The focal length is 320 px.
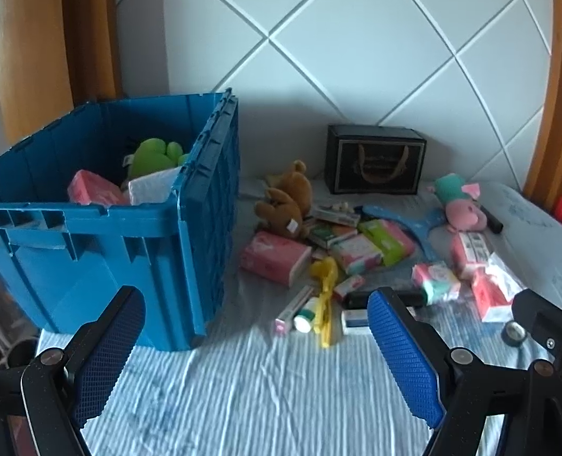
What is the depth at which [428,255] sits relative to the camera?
2.219ft

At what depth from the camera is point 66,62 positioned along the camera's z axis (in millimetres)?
631

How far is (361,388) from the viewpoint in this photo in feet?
1.432

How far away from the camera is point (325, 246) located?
2.218 feet

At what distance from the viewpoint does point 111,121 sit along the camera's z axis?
30.14 inches

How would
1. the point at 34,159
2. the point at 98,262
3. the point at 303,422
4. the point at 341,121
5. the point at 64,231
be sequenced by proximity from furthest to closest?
the point at 341,121 > the point at 34,159 > the point at 303,422 > the point at 98,262 > the point at 64,231

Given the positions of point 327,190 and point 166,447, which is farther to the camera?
point 327,190

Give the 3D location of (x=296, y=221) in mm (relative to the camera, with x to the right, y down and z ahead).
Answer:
(34, -14, 690)

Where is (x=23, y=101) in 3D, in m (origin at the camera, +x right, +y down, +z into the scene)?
(-0.769, -0.366, 0.673)

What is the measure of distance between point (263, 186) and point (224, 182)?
483mm

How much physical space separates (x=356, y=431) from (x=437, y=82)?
3.200ft

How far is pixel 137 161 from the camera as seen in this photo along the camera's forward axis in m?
0.645

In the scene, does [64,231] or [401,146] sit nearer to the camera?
[64,231]

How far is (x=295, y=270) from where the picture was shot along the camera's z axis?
60.6 centimetres

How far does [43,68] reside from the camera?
0.629 meters

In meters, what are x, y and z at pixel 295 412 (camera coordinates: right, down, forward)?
(0.026, 0.265, 0.407)

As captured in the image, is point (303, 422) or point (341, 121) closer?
point (303, 422)

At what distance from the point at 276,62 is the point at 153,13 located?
1.296ft

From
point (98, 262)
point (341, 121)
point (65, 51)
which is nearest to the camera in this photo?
point (98, 262)

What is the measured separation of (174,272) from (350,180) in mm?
662

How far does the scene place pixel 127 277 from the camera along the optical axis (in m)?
0.359

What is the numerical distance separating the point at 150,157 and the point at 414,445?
0.735 meters

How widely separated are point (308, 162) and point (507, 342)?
77.0cm
